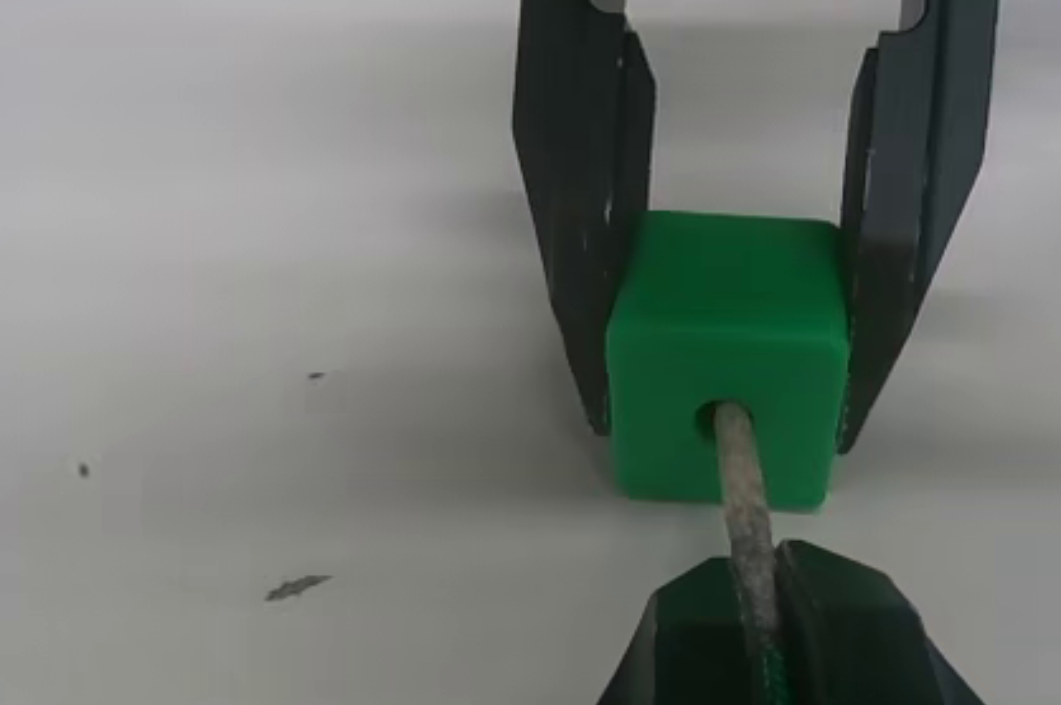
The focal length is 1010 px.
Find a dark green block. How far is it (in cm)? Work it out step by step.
Position in the image: (724, 394)
Endpoints: (606, 352), (849, 368)
Span in pixels = sqrt((849 - 606)^2 + (368 - 352)^2) = 244 px
Real span: about 2.9 cm
Distance = focal length * real span / span in pixels = 1010 * 2.9 / 244 = 12.0 cm
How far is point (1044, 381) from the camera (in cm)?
15.6
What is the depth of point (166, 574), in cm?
12.7
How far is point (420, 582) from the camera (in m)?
0.127
